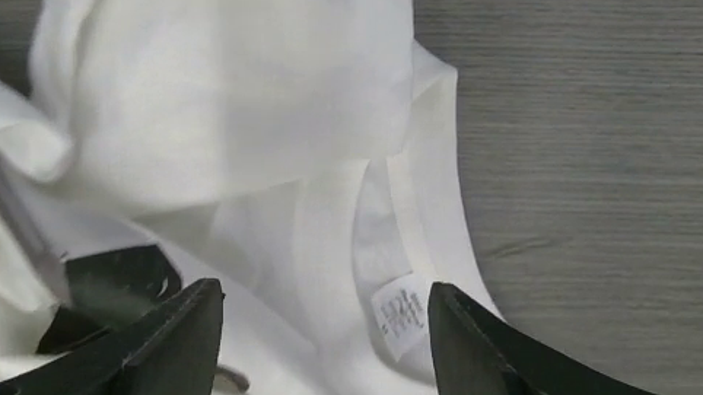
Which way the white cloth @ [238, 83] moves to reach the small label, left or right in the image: right.
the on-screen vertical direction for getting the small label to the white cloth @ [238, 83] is up
